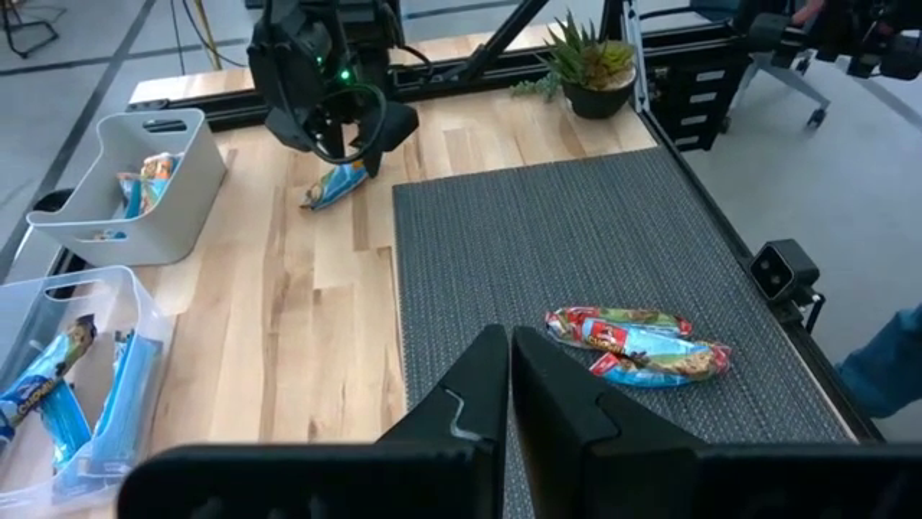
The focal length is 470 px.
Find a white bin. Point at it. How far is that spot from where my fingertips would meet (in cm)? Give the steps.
Where the fingertips would meet: pixel (508, 345), depth ≈ 11.0 cm
White bin: pixel (162, 232), depth ≈ 50.2 cm
Ahead = object depth - fingertip depth = 50.2 - 11.0 = 39.2 cm
Right of the fingertips ≈ -33.8 cm
Down from the fingertips ≈ -5.3 cm
Straight-line distance = √(ahead² + right² + down²) = √(39.2² + (-33.8)² + (-5.3)²) = 52.0 cm
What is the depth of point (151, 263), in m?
0.531
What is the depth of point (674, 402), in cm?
40.3
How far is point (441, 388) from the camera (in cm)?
7.4
